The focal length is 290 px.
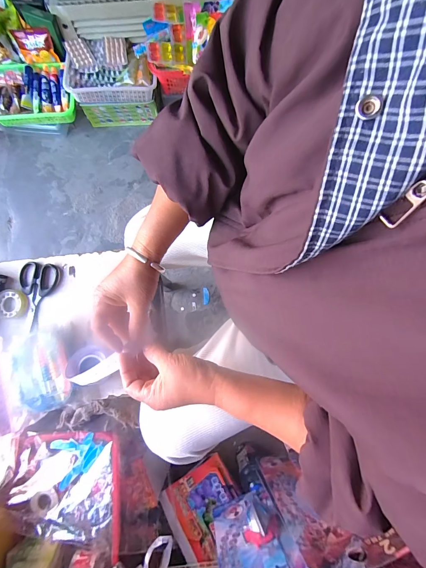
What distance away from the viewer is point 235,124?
282 mm

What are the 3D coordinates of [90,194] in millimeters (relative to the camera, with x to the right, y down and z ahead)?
(-414, -309, 930)

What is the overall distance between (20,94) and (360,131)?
3.532ft

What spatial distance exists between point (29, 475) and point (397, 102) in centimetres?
74.9

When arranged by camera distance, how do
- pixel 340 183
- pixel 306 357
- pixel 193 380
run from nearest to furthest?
pixel 340 183 < pixel 306 357 < pixel 193 380

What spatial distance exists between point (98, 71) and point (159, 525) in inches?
44.38

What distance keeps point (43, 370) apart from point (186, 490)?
42.8 cm

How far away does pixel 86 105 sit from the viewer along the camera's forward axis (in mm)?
838

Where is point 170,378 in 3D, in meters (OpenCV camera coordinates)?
(-0.050, 0.104, 0.336)

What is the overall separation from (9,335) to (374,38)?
535mm

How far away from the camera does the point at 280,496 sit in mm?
527

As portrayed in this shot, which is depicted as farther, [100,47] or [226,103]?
[100,47]

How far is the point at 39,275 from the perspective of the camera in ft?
1.513

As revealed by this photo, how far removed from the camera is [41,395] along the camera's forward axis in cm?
42.7

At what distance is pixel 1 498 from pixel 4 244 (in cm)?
68.9

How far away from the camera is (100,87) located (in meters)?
0.797

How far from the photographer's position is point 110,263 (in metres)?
0.470

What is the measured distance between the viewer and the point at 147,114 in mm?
908

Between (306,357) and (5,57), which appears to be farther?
(5,57)

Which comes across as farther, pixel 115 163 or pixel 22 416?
pixel 115 163

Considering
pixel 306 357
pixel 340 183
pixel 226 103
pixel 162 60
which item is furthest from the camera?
pixel 162 60

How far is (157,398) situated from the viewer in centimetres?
34.1

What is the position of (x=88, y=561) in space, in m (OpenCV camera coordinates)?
(-0.219, 0.476, 0.535)
